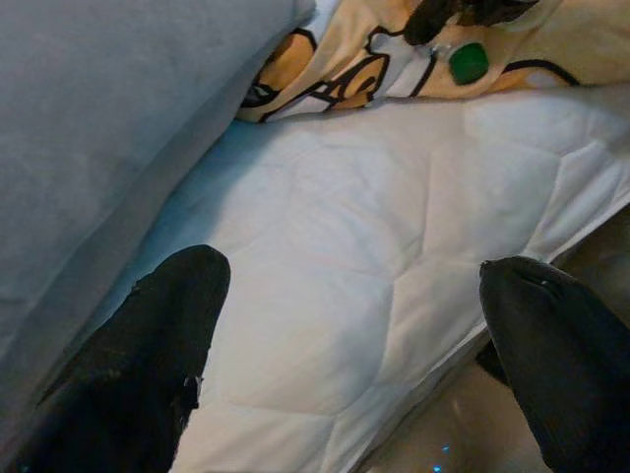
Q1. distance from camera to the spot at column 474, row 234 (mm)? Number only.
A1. 328

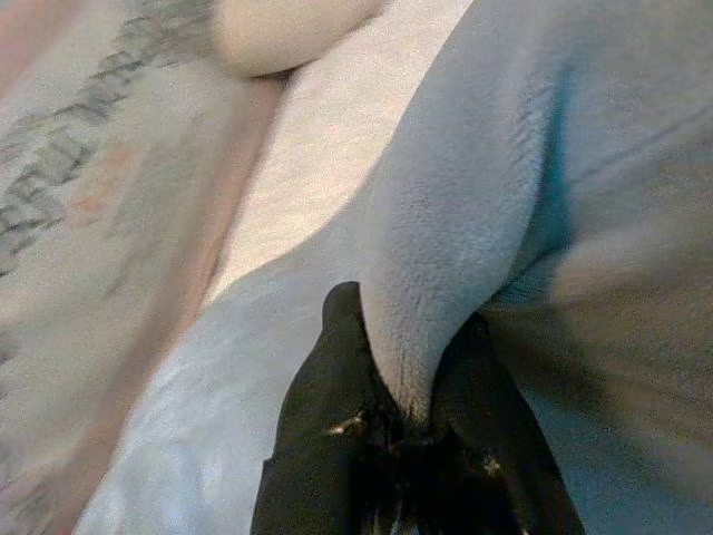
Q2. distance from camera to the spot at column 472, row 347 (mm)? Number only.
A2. 67

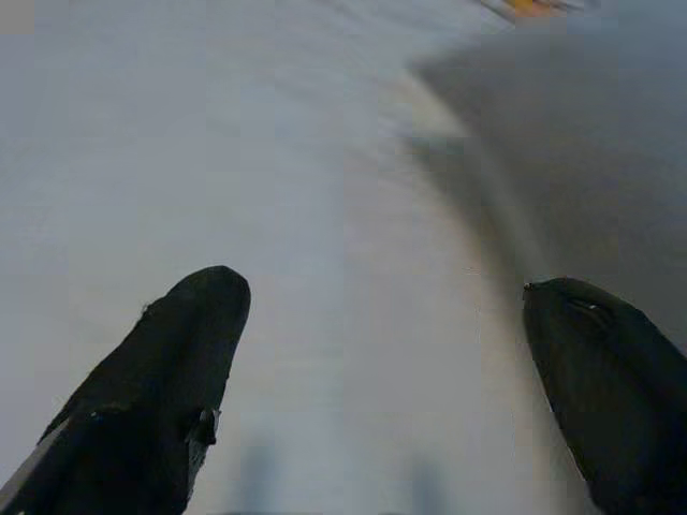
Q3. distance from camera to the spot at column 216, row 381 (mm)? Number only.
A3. 84

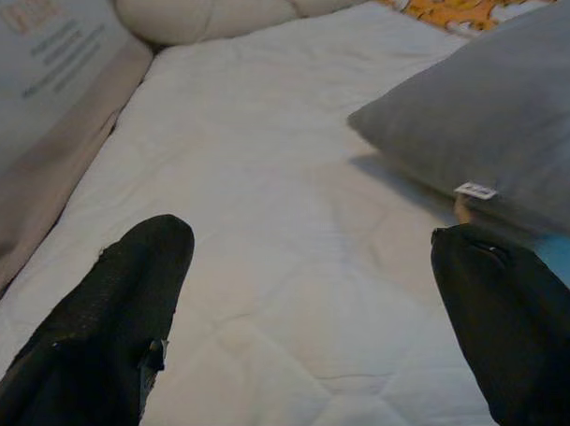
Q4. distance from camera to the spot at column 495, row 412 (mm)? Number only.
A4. 75

